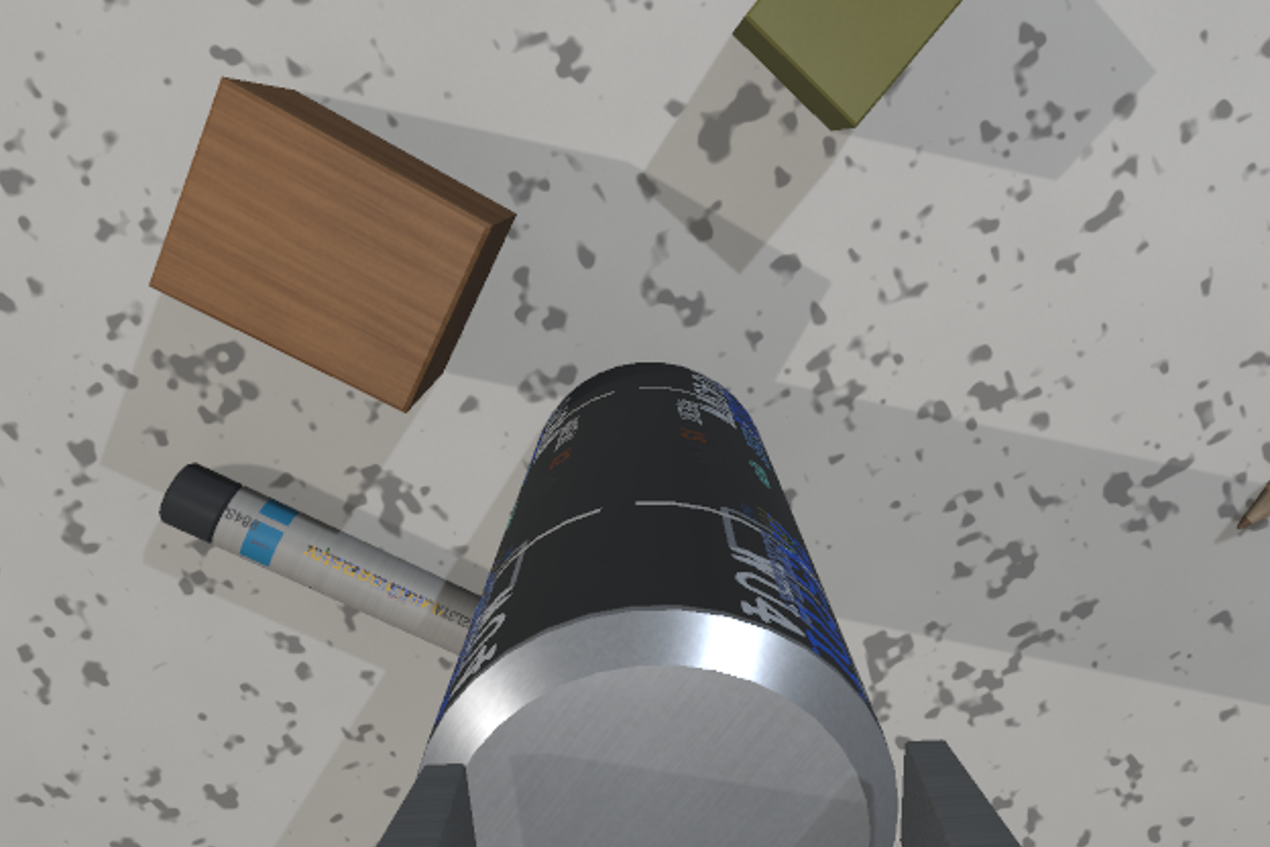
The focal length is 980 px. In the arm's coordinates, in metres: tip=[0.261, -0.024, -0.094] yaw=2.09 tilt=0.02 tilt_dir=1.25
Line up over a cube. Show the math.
Cube: pixel (839, 49)
Spot straight below the gripper: (686, 778)
Error right in the image: about 0.034 m
Error up in the image: about 0.076 m
Image right, in the arm's axes = (cos(yaw), sin(yaw)) = (cos(2.09), sin(2.09)) = (-0.496, 0.868)
Image up, in the arm's axes = (-sin(yaw), cos(yaw)) = (-0.868, -0.496)
Move = error right * image right + error up * image up = 0.034 * (-0.496, 0.868) + 0.076 * (-0.868, -0.496) = (-0.083, -0.008) m
New position = tip + move = (0.261, -0.024) + (-0.083, -0.008) = (0.178, -0.032) m
Distance to move = sqrt((-0.083)^2 + (-0.008)^2) = 0.083 m
Already lined up (within 0.02 m)? 0.083 >= 0.02, so no
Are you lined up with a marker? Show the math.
Marker: pixel (318, 556)
Spot straight below the gripper: (686, 778)
Error right in the image: about -0.077 m
Error up in the image: about -0.020 m (as if seen from straight overhead; perspective puts the point's pixel above the landing spot)
Image right, in the arm's axes = (cos(yaw), sin(yaw)) = (cos(2.09), sin(2.09)) = (-0.496, 0.868)
Image up, in the arm's axes = (-sin(yaw), cos(yaw)) = (-0.868, -0.496)
Move = error right * image right + error up * image up = -0.077 * (-0.496, 0.868) + (-0.020) * (-0.868, -0.496) = (0.056, -0.057) m
New position = tip + move = (0.261, -0.024) + (0.056, -0.057) = (0.317, -0.081) m
Distance to move = sqrt(0.056^2 + (-0.057)^2) = 0.080 m
Lined up (within 0.02 m)? 0.080 >= 0.02, so no
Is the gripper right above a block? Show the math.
Block: pixel (328, 243)
Spot straight below the gripper: (686, 778)
Error right in the image: about -0.056 m
Error up in the image: about 0.047 m
Image right, in the arm's axes = (cos(yaw), sin(yaw)) = (cos(2.09), sin(2.09)) = (-0.496, 0.868)
Image up, in the arm's axes = (-sin(yaw), cos(yaw)) = (-0.868, -0.496)
Move = error right * image right + error up * image up = -0.056 * (-0.496, 0.868) + 0.047 * (-0.868, -0.496) = (-0.013, -0.072) m
New position = tip + move = (0.261, -0.024) + (-0.013, -0.072) = (0.248, -0.096) m
Distance to move = sqrt((-0.013)^2 + (-0.072)^2) = 0.073 m
Lined up (within 0.02 m)? 0.073 >= 0.02, so no
